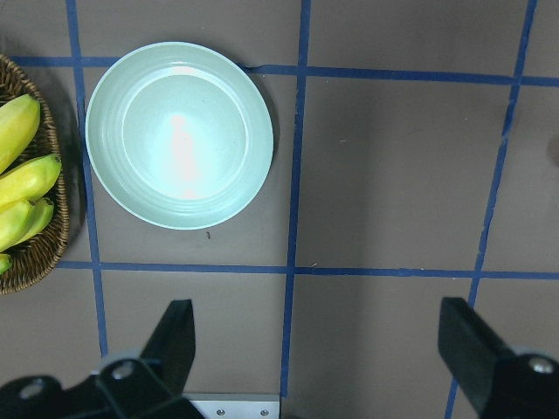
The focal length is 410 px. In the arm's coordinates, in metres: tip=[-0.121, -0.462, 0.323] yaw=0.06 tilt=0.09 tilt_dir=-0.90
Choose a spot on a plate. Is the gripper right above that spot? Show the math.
Plate: at (179, 137)
Spot straight below the gripper: (288, 165)
Gap right in the image ≈ -0.119 m
Gap up in the image ≈ 0.035 m
Image right, in the arm's axes = (cos(yaw), sin(yaw)) = (cos(0.06), sin(0.06)) = (0.998, 0.060)
Image up, in the arm's axes = (-sin(yaw), cos(yaw)) = (-0.060, 0.998)
Move = gap right × image right + gap up × image up = -0.119 × (0.998, 0.060) + 0.035 × (-0.060, 0.998) = (-0.121, 0.028) m
Goal = tip + move = (-0.121, -0.462) + (-0.121, 0.028) = (-0.242, -0.434) m
Distance to move = √((-0.121)² + 0.028²) = 0.124 m
Lined up (within 0.02 m)? 0.124 ≥ 0.02, so no
